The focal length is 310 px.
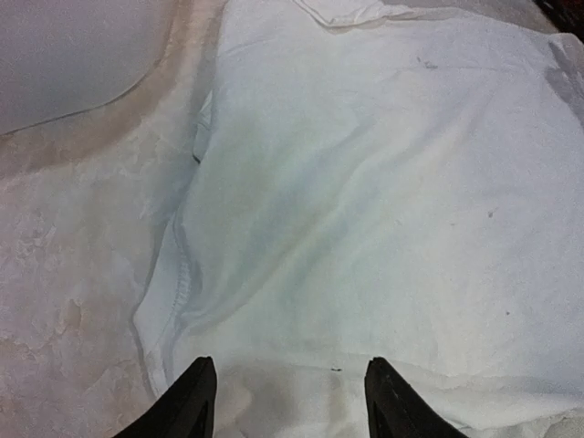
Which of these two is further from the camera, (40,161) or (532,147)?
(532,147)

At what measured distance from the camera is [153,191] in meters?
0.20

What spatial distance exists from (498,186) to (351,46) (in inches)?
7.08

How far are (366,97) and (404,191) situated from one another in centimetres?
8.6

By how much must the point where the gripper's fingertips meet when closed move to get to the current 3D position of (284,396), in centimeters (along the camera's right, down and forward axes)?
(-0.3, 5.1, 6.4)

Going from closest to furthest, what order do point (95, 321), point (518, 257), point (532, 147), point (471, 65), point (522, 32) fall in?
point (95, 321)
point (518, 257)
point (532, 147)
point (471, 65)
point (522, 32)

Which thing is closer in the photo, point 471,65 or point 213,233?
point 213,233

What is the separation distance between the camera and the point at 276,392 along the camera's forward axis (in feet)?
0.52

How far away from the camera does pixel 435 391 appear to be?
15.7 centimetres

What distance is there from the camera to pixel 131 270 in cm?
17.9

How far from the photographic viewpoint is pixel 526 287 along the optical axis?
0.18 meters

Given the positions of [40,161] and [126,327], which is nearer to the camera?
[126,327]

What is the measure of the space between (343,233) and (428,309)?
0.07 metres

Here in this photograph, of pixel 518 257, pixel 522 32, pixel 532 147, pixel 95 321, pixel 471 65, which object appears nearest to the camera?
pixel 95 321

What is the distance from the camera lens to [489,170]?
21.8cm

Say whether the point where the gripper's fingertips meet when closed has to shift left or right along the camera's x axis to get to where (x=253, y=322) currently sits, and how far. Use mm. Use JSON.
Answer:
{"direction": "left", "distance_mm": 21}

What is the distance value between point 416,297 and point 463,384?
70 mm

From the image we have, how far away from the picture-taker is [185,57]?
244mm

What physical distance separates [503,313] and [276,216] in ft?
0.58

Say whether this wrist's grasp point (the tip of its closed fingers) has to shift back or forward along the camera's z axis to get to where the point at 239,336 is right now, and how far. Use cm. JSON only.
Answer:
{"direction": "forward", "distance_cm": 7.7}

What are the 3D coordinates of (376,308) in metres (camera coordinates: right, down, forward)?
(0.052, 0.057, 0.175)

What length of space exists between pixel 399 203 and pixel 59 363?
0.26 m

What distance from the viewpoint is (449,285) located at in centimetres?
18.4

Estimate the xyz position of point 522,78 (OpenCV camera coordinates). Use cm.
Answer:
(27.4, -16.0, 27.0)

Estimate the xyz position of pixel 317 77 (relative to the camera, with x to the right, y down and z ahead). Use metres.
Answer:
(0.022, -0.112, 0.237)

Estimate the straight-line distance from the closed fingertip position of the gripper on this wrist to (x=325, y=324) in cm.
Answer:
8.1

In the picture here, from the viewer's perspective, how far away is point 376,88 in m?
0.24
